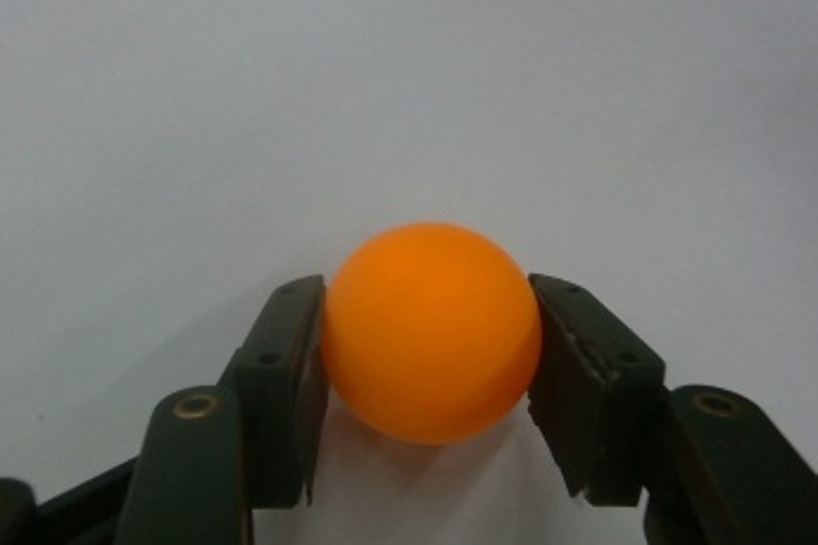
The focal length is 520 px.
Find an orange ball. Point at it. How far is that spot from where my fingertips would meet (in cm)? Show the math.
Where the fingertips would meet: at (420, 320), depth ≈ 11.4 cm
Orange ball: at (433, 331), depth ≈ 7.5 cm
Forward = object depth − fingertip depth = 7.5 − 11.4 = -3.9 cm
Right of the fingertips ≈ -0.1 cm
Down from the fingertips ≈ -0.1 cm
Distance = √(forward² + right² + down²) = √((-3.9)² + (-0.1)² + (-0.1)²) = 3.9 cm
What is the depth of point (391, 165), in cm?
14.9
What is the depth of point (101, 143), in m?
0.137
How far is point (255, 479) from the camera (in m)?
0.072
